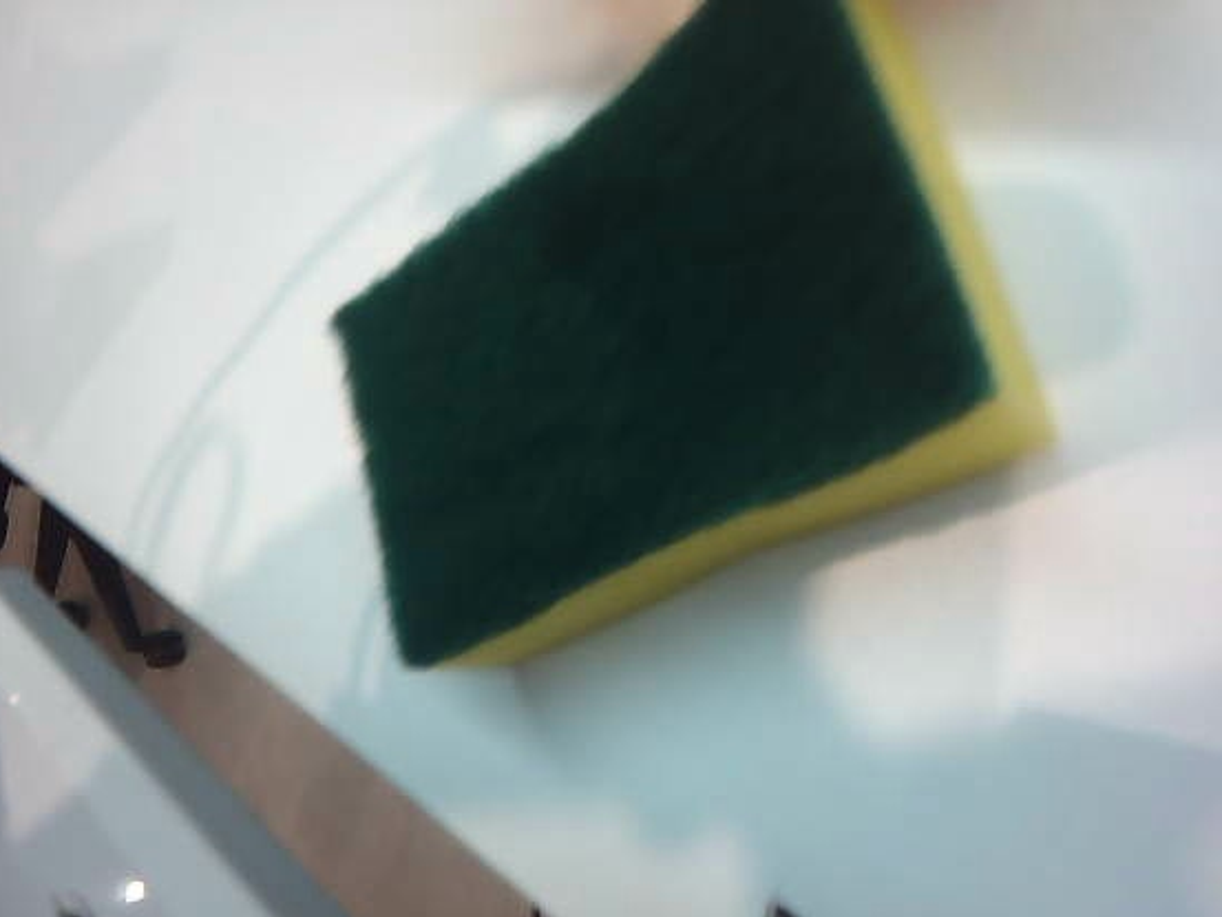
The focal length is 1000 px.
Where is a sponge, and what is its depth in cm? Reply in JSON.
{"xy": [719, 332], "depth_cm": 13.2}
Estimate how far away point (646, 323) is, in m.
0.140
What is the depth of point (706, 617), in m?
0.163
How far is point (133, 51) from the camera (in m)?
0.322
